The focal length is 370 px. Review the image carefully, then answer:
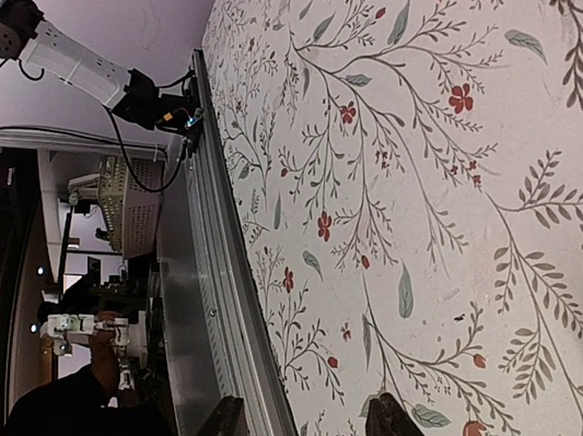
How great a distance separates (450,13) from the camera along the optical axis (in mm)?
150

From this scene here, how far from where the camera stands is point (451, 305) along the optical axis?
0.145m

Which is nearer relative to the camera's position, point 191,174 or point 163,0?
point 191,174

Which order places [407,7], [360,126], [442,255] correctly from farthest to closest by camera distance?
1. [360,126]
2. [407,7]
3. [442,255]

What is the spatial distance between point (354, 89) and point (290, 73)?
0.105 metres

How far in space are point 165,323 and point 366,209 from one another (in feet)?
2.565

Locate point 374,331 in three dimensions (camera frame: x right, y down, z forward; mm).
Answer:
(44, 60, 189)

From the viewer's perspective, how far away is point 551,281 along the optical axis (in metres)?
0.105

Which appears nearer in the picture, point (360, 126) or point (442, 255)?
point (442, 255)

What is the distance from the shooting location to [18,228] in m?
3.768

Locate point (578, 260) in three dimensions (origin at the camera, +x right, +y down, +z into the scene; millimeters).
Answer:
(94, 14, 97)

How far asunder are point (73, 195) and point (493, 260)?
159.3 centimetres

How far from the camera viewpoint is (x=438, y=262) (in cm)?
15.4

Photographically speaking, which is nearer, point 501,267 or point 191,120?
point 501,267

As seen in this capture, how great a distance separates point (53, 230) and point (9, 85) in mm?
4419

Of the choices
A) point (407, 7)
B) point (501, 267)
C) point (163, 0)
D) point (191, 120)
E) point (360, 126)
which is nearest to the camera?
point (501, 267)

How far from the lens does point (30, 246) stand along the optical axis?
155.68 inches

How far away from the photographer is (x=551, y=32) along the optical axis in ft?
0.340

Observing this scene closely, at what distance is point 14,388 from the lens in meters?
2.989

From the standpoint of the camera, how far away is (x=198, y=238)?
54.2cm

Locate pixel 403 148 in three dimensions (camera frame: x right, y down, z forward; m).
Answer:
(0.056, -0.035, 0.179)

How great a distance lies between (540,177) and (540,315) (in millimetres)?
49

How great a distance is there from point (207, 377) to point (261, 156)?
32.1 centimetres
